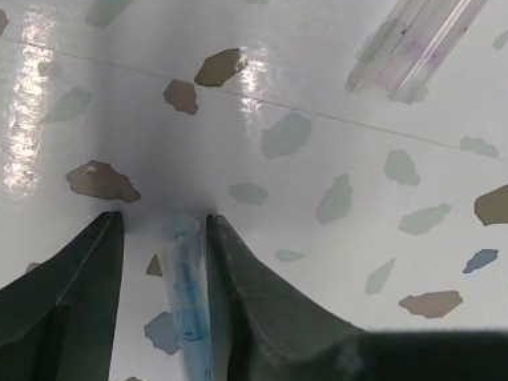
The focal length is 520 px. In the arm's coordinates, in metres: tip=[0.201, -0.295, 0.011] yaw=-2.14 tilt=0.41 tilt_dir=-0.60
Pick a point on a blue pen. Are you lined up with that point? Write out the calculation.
Blue pen: at (181, 251)
Going straight down, the gripper lands at: (163, 215)
Offset right in the picture ≈ 0.006 m
Offset up in the picture ≈ -0.011 m
Picture right, in the arm's axes = (cos(yaw), sin(yaw)) = (cos(-2.14), sin(-2.14)) = (-0.539, -0.842)
Picture up, in the arm's axes = (-sin(yaw), cos(yaw)) = (0.842, -0.539)
Move = offset right * picture right + offset up * picture up = 0.006 * (-0.539, -0.842) + (-0.011) * (0.842, -0.539) = (-0.012, 0.001) m
Target = tip + move = (0.201, -0.295) + (-0.012, 0.001) = (0.189, -0.294) m
Length of the move = sqrt((-0.012)^2 + 0.001^2) = 0.012 m
Lined up (within 0.02 m)? 0.012 < 0.02, so yes
